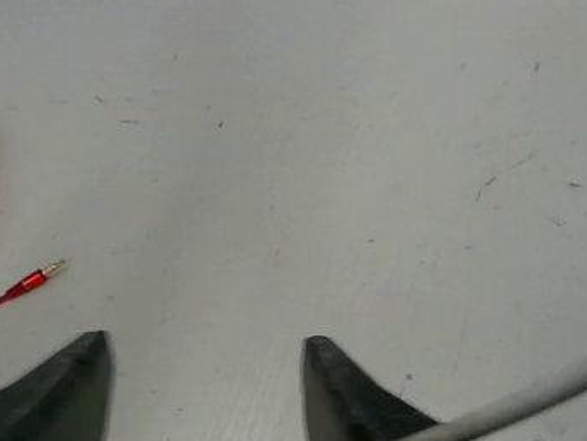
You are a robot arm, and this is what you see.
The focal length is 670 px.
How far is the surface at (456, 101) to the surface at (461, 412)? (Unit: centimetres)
17.4cm
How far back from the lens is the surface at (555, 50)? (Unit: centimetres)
36.8cm
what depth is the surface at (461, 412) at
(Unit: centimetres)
25.3cm
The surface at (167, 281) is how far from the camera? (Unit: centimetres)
33.4cm
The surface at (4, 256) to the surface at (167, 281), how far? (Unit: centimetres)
11.8cm
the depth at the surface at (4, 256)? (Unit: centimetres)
38.1cm
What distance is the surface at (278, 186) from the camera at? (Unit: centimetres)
35.8cm
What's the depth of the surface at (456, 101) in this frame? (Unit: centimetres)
36.3cm
